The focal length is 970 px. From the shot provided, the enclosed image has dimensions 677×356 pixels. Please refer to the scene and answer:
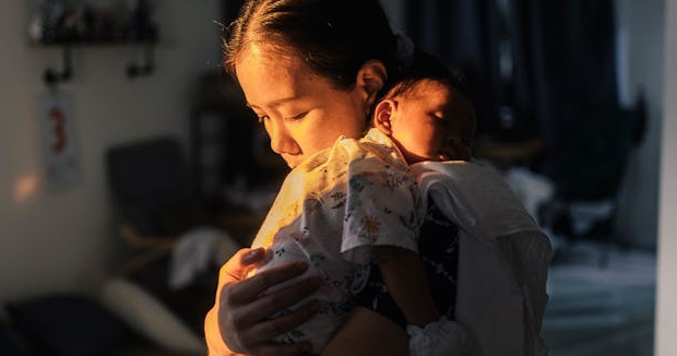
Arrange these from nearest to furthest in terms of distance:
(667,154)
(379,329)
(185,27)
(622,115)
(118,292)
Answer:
(379,329), (667,154), (118,292), (185,27), (622,115)

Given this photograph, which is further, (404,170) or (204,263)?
(204,263)

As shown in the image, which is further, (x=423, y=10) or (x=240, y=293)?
(x=423, y=10)

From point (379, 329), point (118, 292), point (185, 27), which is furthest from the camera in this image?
point (185, 27)

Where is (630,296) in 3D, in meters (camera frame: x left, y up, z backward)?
(-1.73, -0.70, -5.70)

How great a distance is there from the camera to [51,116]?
14.0 feet

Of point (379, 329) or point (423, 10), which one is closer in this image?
point (379, 329)

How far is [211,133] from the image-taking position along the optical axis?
562 cm

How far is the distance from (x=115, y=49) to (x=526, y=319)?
4.03 meters

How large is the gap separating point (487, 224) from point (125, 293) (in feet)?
11.7

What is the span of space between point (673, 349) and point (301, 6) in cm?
222

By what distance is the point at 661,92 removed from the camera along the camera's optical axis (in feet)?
21.9

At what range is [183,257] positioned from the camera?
449 cm

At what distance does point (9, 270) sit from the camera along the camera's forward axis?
410 cm

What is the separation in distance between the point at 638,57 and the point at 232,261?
633cm

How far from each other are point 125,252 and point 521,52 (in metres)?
3.55

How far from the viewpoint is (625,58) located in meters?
7.02

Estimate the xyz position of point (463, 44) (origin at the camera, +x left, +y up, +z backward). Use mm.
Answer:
(-939, 1004, -7236)

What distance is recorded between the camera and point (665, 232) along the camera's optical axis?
2.79m

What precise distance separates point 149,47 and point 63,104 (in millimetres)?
777

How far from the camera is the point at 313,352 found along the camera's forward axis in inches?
39.3

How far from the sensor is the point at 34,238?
4.24m

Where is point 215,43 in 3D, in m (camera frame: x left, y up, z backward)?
(0.71, 0.78, -5.60)
